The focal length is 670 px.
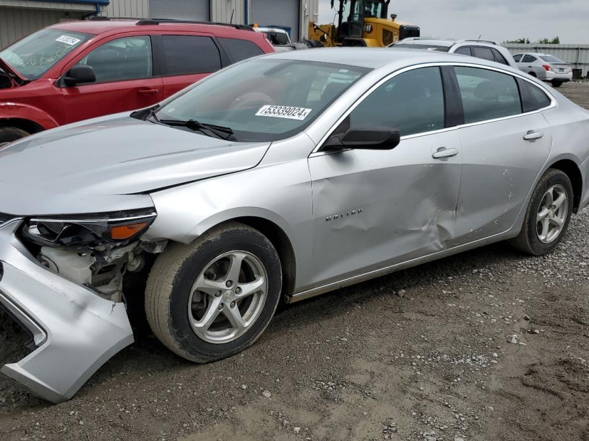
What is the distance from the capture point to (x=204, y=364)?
3527 mm

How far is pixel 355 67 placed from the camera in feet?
14.1

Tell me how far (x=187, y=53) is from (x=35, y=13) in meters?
22.8

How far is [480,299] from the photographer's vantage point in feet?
15.4

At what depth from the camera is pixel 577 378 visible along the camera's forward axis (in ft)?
11.9

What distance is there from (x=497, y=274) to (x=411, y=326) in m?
1.32

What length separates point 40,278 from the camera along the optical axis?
9.88 ft

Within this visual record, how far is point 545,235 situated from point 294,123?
2.74 meters

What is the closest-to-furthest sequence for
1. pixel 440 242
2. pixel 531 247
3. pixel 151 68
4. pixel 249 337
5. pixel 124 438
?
pixel 124 438, pixel 249 337, pixel 440 242, pixel 531 247, pixel 151 68

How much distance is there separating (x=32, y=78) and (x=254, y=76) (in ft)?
11.0

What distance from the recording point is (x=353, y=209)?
3891 millimetres

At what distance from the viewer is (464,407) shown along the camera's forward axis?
10.9ft

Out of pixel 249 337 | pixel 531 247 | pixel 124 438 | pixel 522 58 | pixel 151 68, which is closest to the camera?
pixel 124 438

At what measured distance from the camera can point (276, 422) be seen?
310 centimetres

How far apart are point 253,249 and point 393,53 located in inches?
77.4

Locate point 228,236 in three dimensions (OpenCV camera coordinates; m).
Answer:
(-0.33, 0.08, 3.37)

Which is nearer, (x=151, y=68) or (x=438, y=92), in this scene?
(x=438, y=92)

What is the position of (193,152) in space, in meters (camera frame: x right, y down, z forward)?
(-0.53, -0.36, 3.53)

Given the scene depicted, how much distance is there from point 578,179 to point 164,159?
3767mm

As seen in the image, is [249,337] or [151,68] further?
[151,68]

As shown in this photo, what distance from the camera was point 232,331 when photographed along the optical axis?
141 inches

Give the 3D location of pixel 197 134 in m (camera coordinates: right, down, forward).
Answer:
(-0.57, -0.51, 3.92)

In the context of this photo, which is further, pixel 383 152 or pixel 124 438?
pixel 383 152
